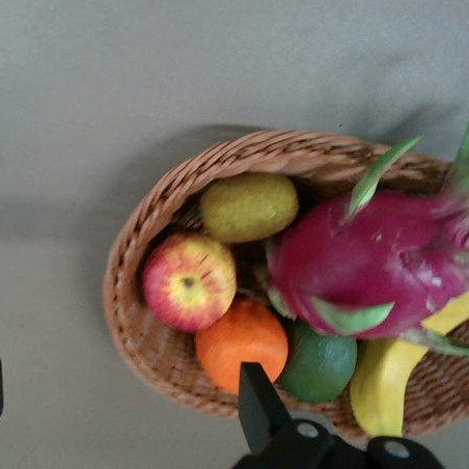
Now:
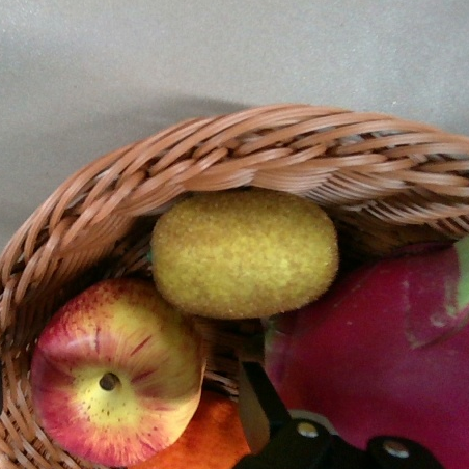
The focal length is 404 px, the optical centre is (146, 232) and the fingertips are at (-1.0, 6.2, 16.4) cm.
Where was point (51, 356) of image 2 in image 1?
[156, 273]
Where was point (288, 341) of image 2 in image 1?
[279, 249]
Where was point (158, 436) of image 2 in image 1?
[217, 307]
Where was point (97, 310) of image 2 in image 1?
[177, 245]
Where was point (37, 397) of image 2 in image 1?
[150, 296]
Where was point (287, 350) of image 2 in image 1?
[279, 253]
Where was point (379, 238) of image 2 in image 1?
[325, 190]
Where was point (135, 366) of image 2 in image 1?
[201, 271]
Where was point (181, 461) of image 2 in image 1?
[229, 328]
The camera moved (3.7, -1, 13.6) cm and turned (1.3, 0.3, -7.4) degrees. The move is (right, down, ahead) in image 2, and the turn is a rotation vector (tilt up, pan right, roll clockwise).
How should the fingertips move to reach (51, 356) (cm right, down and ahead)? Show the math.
In image 1: (156, 273)
Lens distortion: small
Without the rotation = (156, 273) rotated by (-1.3, -0.3, 7.4) degrees = (148, 283)
Shift in x = 148 - 51 = 97 px
Pixels from centre = 148 - 146 = 2 px
Depth = (focal length × move right - pixels from centre × move ahead) / shift = (404 × 3.7 - 2 × 13.6) / 97 = (1494.8 - 27.2) / 97 = 1467.6 / 97 = 15.1 cm
Right of the camera = (x - centre x) × depth / focal length = (51 - 146) × 15.1 / 404 = -3.6 cm
Down from the camera = (y - centre y) × depth / focal length = (356 - 232) × 15.1 / 404 = 4.6 cm
From the fingertips = (right, down, depth) - fingertips = (-3.6, 4.6, 15.1) - (-1.0, 6.2, 16.4) = (-2.6, -1.6, -1.3) cm
Is that point where the fingertips would close? maybe
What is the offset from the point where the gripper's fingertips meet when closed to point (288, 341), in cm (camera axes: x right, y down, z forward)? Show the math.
In image 1: (279, 249)
Lens distortion: small
Without the rotation = (279, 249) rotated by (-1.3, -0.3, 7.4) degrees = (273, 275)
Shift in y = 275 - 341 = -66 px
Pixels from centre = 275 - 232 = 43 px
Depth = (focal length × move down - pixels from centre × move ahead) / shift = (404 × (-1) - 43 × 13.6) / (-66) = (-404 - 584.8) / (-66) = -988.8 / (-66) = 15.0 cm
Right of the camera = (x - centre x) × depth / focal length = (288 - 146) × 15.0 / 404 = 5.3 cm
Down from the camera = (y - centre y) × depth / focal length = (341 - 232) × 15.0 / 404 = 4.0 cm
From the fingertips = (right, down, depth) - fingertips = (5.3, 4.0, 15.0) - (-1.0, 6.2, 16.4) = (6.3, -2.2, -1.4) cm
Is that point where the fingertips would close? no
